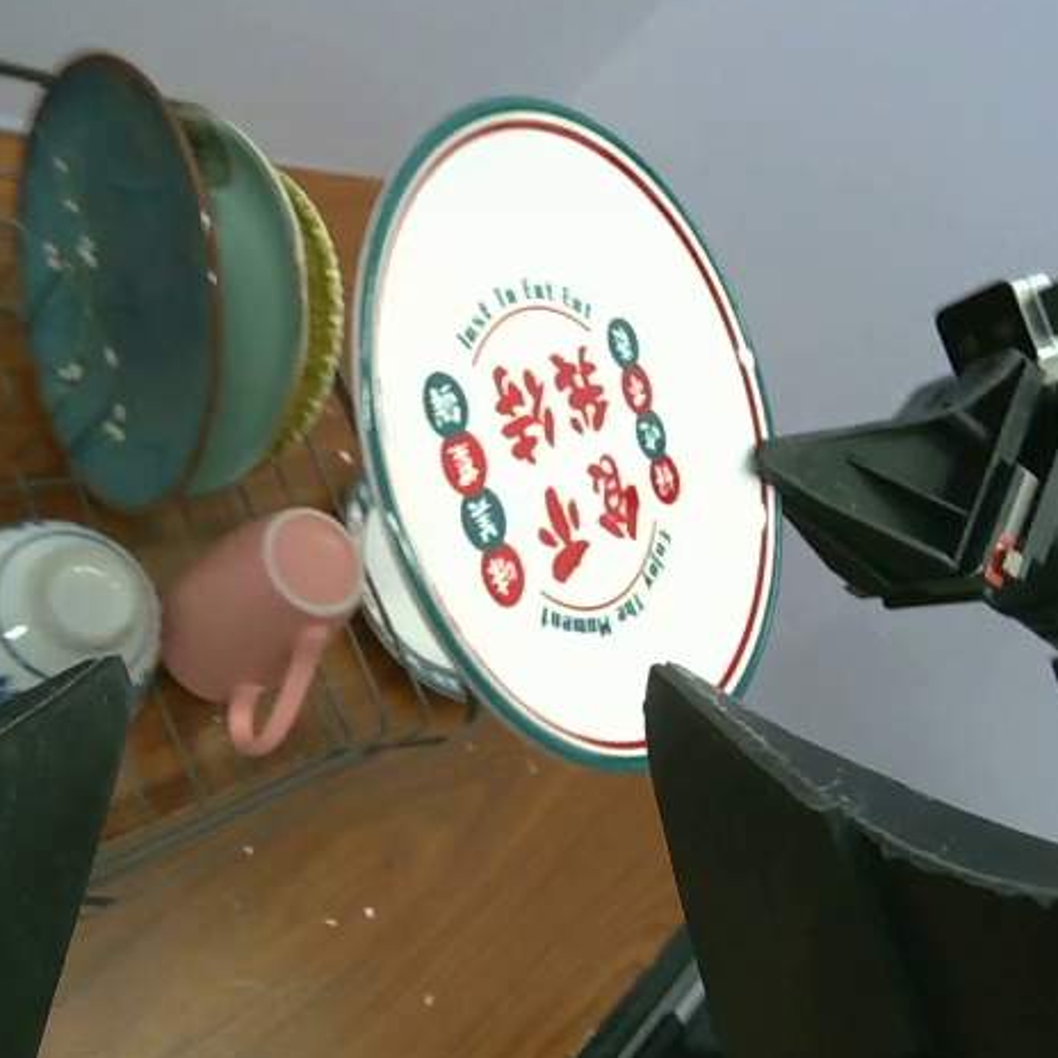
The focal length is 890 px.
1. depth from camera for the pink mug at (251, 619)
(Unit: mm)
424 mm
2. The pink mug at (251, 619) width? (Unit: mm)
77 mm
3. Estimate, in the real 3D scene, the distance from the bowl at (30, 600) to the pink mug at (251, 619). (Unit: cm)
9.8 cm
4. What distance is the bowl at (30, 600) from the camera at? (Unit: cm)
38.3 cm
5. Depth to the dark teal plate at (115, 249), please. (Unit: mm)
441 mm
